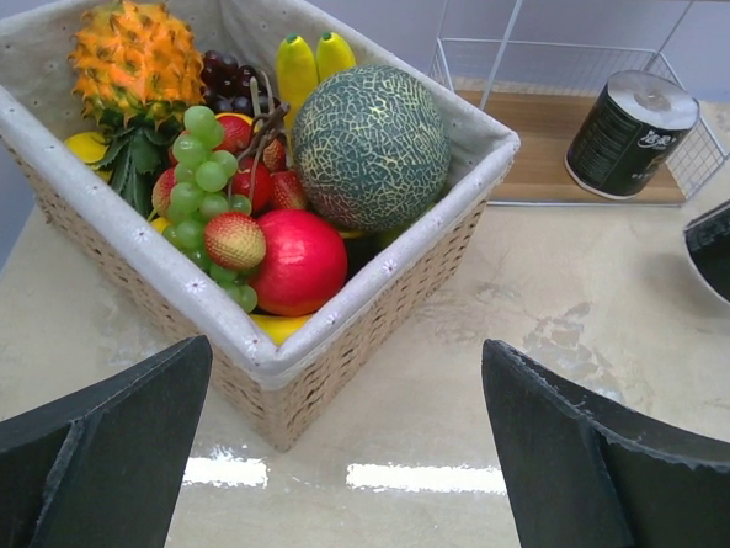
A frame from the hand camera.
How much farther from the camera is pixel (184, 304) than pixel (563, 505), in meters? No need to be exact.

Roughly 0.17 m farther from the camera.

How much farther from the camera is pixel (468, 516) than pixel (36, 527), in meters? No need to be exact.

Roughly 0.30 m farther from the camera.

Please tell me the depth of the basket @ (376, 296) as seen from the camera. Give it in meters. No need to be exact.

Maybe 0.28 m.

Which one's nearer, pixel (236, 539) or pixel (723, 425)?

The nearer one is pixel (236, 539).

Work out how far the basket @ (376, 296) is from pixel (723, 425). Give it in meters. No need to be exact.

Around 0.38 m, point to point.

i need the depth for pixel (457, 440)
Give it in meters. No need to be exact.

0.40 m, roughly.

